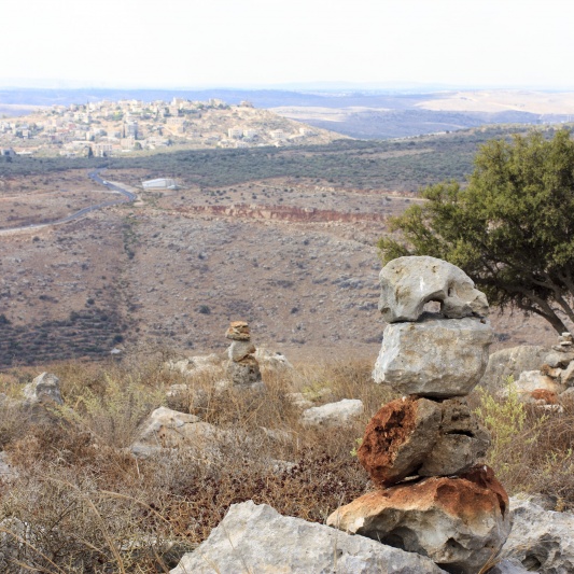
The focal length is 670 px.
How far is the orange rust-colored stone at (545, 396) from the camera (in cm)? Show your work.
Edge pixels: (530, 392), (557, 401)
True size ≈ 37.0 cm
Size in the image = sqrt((557 - 530)^2 + (401 - 392)^2) = 28 px
Depth = focal length * true size / size in the image = 670 * 37.0 / 28 = 885.4 cm
